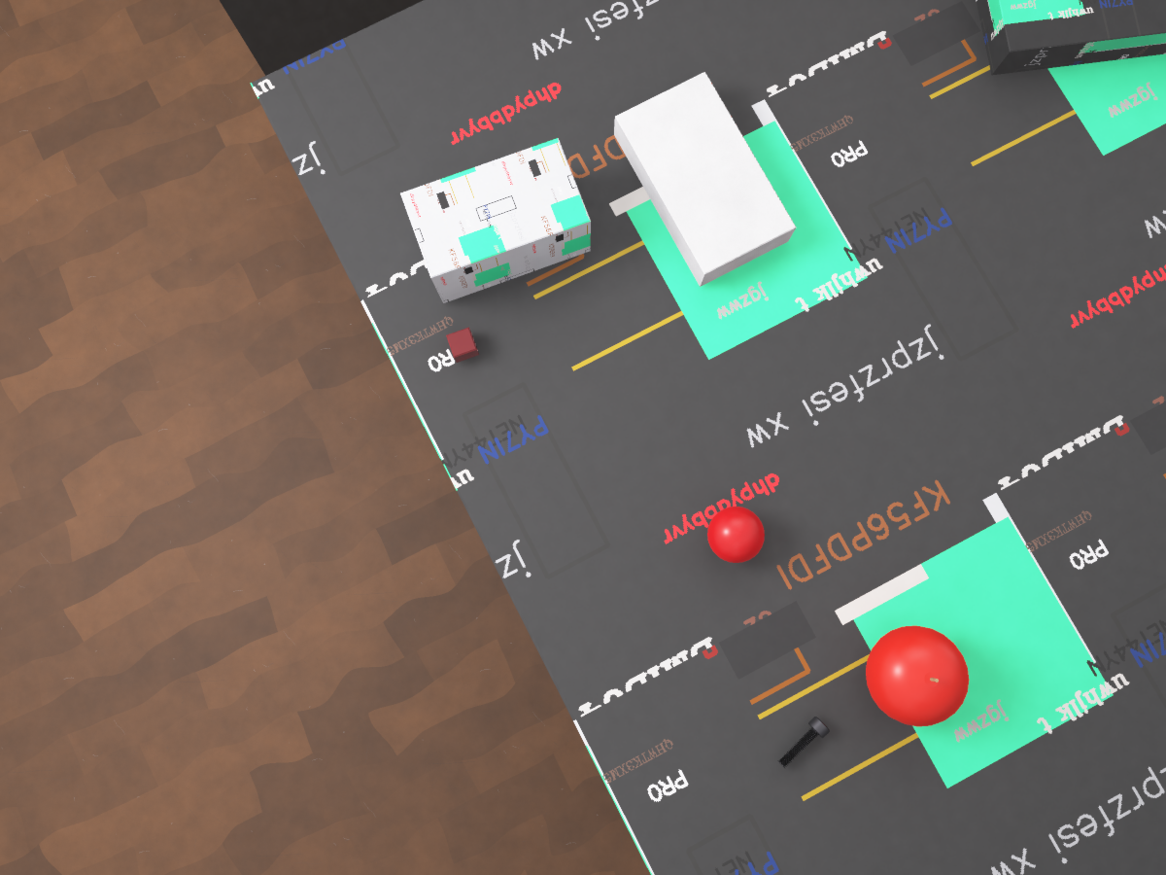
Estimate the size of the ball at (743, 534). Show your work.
Actual size ≈ 4.2 cm
Edges: (707, 534), (764, 534)
Size in pixels = 764 − 707 = 57 px
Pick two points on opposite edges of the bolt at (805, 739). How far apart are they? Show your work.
Actual size ≈ 4.4 cm
Edges: (781, 764), (822, 723)
Size in pixels = √((822 − 781)² + (764 − 723)²) = 58 px
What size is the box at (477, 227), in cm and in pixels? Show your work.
Actual size ≈ 12.6 cm
Edges: (421, 248), (578, 192)
Size in pixels = √((578 − 421)² + (248 − 192)²) = 167 px
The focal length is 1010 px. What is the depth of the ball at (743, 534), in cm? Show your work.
Distance from the camera = focal length × actual size / size in pixels = 1010 × 4.2 / 57 = 74.4 cm
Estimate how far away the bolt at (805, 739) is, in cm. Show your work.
Distance from the camera = focal length × actual size / size in pixels = 1010 × 4.4 / 58 = 76.6 cm
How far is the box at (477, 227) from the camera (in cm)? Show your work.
Distance from the camera = focal length × actual size / size in pixels = 1010 × 12.6 / 167 = 76.2 cm
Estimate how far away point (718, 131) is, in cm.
80.4
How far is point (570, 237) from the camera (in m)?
0.776
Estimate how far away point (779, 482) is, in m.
0.794
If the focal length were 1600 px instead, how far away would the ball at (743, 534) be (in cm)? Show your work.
Distance from the camera = focal length × actual size / size in pixels = 1600 × 4.2 / 57 = 117.9 cm
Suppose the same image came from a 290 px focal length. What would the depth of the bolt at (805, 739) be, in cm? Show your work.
Distance from the camera = focal length × actual size / size in pixels = 290 × 4.4 / 58 = 22.0 cm
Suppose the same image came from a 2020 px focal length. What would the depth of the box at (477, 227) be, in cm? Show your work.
Distance from the camera = focal length × actual size / size in pixels = 2020 × 12.6 / 167 = 152.4 cm
